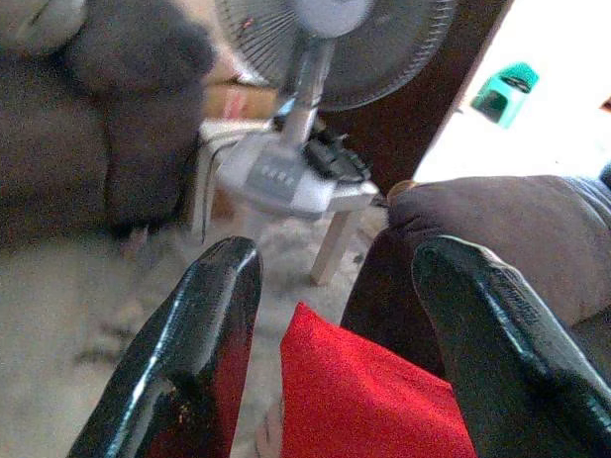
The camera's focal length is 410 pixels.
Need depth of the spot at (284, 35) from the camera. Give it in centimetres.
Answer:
59.4cm.
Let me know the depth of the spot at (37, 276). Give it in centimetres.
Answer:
91.3cm.
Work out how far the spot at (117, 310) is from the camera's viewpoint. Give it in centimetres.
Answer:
91.0cm.
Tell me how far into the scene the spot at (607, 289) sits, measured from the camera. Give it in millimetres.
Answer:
680mm.
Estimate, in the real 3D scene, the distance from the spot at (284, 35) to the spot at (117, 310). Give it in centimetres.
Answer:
69.5cm.
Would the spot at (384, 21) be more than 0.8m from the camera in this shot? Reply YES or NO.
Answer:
NO.
